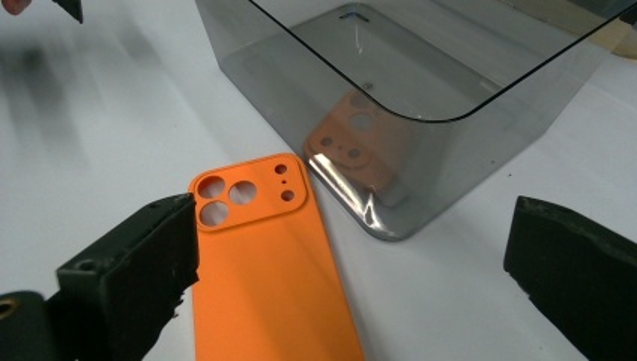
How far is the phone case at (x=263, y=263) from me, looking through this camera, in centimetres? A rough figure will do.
17 cm
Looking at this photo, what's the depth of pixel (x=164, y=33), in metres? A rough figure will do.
0.32 m
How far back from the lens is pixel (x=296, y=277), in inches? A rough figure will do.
7 in
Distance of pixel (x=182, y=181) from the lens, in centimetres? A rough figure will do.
22 cm
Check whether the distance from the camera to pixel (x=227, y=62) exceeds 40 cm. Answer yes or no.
No
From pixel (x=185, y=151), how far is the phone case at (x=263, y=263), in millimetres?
112 mm
